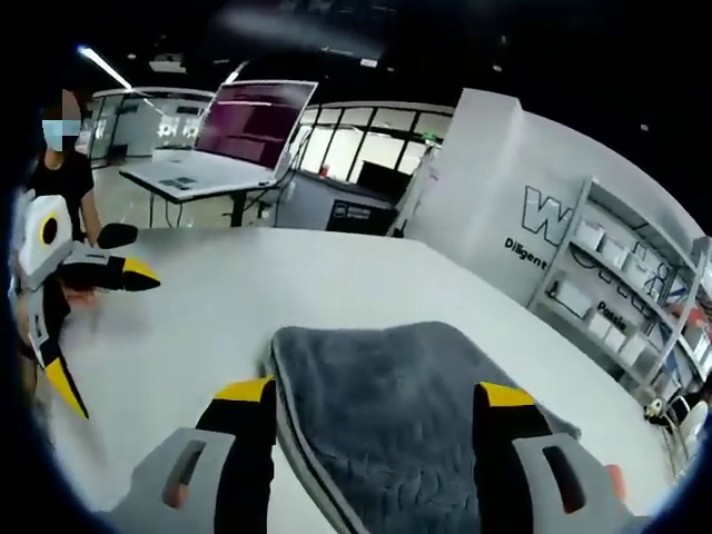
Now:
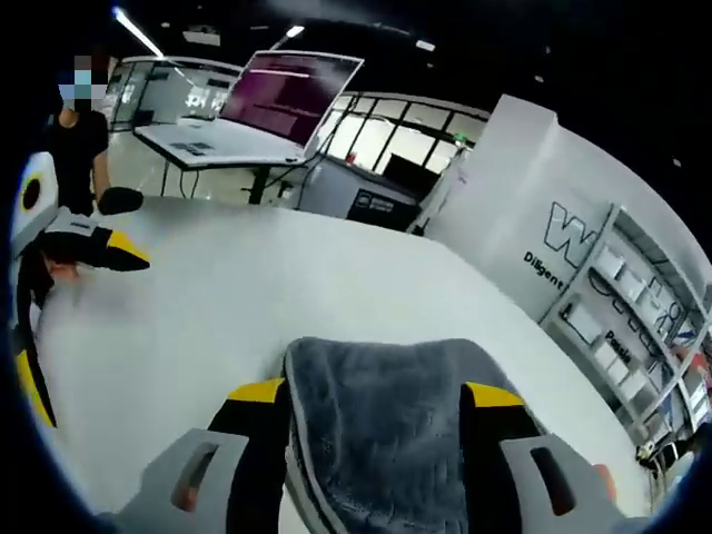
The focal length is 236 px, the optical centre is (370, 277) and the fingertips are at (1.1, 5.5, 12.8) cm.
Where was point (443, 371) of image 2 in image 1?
[416, 349]
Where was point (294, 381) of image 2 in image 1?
[280, 358]
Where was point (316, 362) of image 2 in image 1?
[298, 345]
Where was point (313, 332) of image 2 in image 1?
[295, 323]
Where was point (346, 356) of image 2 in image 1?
[325, 340]
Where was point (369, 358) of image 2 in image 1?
[347, 341]
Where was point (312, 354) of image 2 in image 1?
[295, 339]
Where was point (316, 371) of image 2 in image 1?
[298, 351]
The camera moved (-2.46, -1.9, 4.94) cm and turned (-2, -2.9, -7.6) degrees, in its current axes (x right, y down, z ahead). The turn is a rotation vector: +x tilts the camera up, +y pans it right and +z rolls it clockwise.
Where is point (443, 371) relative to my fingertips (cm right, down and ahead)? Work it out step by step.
In image 1: (416, 349)
Lens distortion: too large to triangulate
Depth: about 27.2 cm
Right of the camera: about 9.3 cm
Down from the camera: about 11.8 cm
From the fingertips = (right, down, depth) - fingertips = (9.3, 11.8, 27.2) - (1.1, 5.5, 12.8) = (8.2, 6.3, 14.4) cm
Would the fingertips close on that exact spot? no
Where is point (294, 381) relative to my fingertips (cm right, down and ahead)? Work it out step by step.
In image 1: (280, 358)
Lens distortion: large, but it mostly cancels out here
Without the rotation = (280, 358) rotated by (2, 2.9, 7.6) degrees = (285, 336)
Parallax in y = 336 - 381 = -45 px
Pixels from centre = 336 - 277 = 59 px
Depth = (focal length * move down - pixels from centre * move ahead) / parallax = (236 * (-1.9) - 59 * 4.94) / (-45) = (-448.4 - 291.46) / (-45) = -739.86 / (-45) = 16.4 cm
Right of the camera: about -5.9 cm
Down from the camera: about 8.0 cm
From the fingertips = (right, down, depth) - fingertips = (-5.9, 8.0, 16.4) - (1.1, 5.5, 12.8) = (-7.0, 2.5, 3.6) cm
Would the fingertips close on that exact spot? no
